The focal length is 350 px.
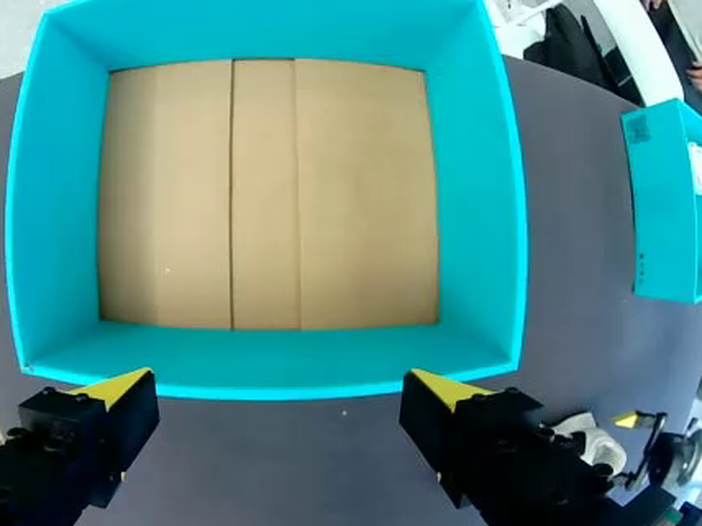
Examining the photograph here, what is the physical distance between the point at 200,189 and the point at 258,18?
17.1 cm

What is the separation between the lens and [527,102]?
15.13 inches

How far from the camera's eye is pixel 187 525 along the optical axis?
12.84 inches

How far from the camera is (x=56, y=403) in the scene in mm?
54

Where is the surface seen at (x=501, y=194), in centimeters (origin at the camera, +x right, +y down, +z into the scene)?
(11.7, -5.0, 24.6)

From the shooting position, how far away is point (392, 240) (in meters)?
0.348

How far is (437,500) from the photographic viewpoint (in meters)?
0.394

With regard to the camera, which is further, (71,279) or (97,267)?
(97,267)

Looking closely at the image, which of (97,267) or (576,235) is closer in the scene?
(97,267)

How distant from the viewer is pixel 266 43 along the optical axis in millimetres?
281

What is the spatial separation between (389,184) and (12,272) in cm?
34.3

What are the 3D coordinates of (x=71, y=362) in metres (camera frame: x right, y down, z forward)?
(-0.198, 0.079, 0.185)

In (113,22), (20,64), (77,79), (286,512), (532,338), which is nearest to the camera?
(113,22)

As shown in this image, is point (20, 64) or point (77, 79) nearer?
point (77, 79)

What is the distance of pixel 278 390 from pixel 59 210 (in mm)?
237

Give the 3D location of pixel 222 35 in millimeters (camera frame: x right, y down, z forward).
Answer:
(-110, -212, 255)

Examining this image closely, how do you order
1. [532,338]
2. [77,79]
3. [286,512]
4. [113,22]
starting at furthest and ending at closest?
[532,338] → [286,512] → [77,79] → [113,22]

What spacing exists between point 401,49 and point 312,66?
0.095 metres

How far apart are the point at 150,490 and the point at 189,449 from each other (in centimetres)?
10.1

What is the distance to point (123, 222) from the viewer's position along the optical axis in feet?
0.955

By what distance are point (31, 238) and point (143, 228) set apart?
0.124 meters

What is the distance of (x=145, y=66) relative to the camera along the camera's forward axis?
0.280 metres

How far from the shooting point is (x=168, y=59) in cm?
28.0
